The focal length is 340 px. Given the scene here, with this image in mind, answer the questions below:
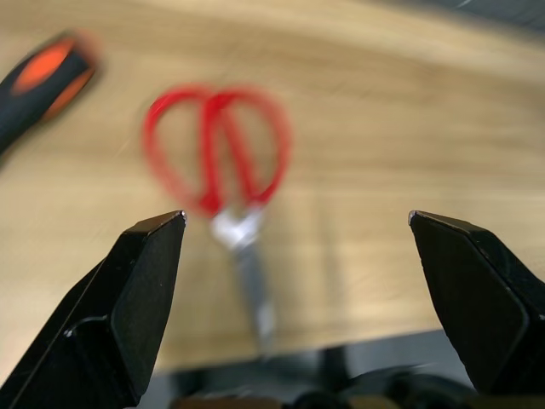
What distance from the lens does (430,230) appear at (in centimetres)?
9.5

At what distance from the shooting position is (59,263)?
6.20 inches

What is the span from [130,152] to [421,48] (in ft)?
0.887

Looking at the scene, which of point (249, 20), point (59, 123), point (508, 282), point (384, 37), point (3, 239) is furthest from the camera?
point (384, 37)

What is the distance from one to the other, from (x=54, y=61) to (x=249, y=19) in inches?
5.48

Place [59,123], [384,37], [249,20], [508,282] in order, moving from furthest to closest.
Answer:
[384,37], [249,20], [59,123], [508,282]

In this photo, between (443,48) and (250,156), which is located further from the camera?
(443,48)

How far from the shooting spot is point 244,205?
195 mm

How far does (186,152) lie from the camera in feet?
0.646

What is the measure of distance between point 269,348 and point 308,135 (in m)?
0.136

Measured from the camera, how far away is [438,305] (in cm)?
9.0

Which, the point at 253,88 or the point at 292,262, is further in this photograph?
the point at 253,88

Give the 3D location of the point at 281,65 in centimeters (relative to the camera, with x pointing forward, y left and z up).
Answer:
(24.1, -0.6, 10.2)

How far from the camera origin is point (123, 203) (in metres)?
0.176

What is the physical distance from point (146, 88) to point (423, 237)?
0.180 metres

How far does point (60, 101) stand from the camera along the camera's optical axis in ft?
0.570

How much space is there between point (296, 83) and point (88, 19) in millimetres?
140

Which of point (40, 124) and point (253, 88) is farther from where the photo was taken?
point (253, 88)

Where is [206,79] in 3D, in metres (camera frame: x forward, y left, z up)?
(0.218, 0.043, 0.083)

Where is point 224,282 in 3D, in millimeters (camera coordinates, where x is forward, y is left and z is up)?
(176, 25, -40)

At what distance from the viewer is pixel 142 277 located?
0.237ft

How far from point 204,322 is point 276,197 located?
82 mm

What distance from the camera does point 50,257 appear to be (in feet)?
0.516
